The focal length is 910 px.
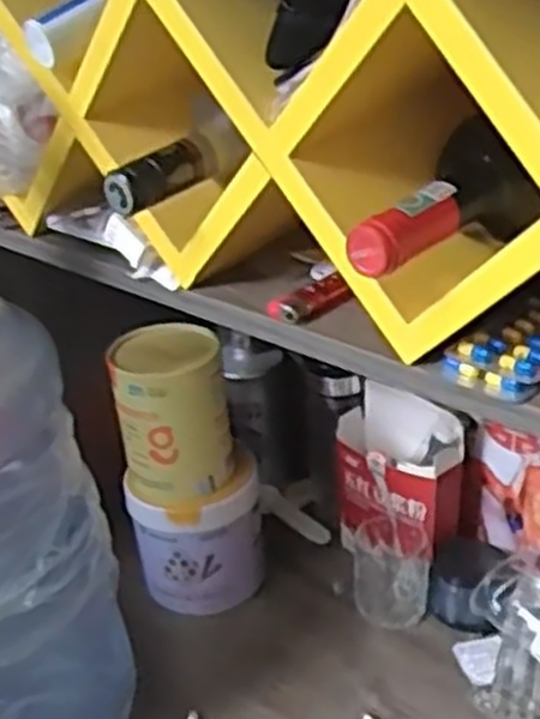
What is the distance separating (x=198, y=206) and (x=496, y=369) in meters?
0.238

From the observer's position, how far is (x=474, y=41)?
0.402m

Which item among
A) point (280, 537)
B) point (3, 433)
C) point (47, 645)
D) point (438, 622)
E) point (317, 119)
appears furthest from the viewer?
point (280, 537)

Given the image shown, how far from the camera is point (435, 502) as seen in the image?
83.4 centimetres

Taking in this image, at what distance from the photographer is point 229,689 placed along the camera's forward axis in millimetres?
807

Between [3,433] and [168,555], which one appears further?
[168,555]

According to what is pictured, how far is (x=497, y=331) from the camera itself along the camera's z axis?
509 mm

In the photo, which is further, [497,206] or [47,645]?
[47,645]

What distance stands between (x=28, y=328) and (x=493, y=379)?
1.084 feet

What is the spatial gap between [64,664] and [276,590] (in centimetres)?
29.4

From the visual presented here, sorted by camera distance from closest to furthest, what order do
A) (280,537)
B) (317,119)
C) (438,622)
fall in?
(317,119)
(438,622)
(280,537)

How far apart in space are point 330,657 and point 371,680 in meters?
0.061

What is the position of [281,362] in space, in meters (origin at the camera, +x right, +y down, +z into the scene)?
(0.012, 0.005, 0.998)

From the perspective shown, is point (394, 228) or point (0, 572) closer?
point (394, 228)

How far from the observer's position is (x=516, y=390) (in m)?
0.476

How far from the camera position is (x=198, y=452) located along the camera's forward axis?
0.815 m

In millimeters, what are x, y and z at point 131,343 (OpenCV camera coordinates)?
(-124, -13, 816)

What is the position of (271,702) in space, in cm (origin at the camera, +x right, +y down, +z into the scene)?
(0.2, 30.2, 77.2)

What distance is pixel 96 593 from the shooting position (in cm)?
66.5

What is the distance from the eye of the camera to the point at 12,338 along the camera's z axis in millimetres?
610

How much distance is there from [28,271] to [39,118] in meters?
0.156

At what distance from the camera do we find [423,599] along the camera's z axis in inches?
33.84

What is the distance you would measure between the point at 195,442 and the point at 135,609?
20.5 cm
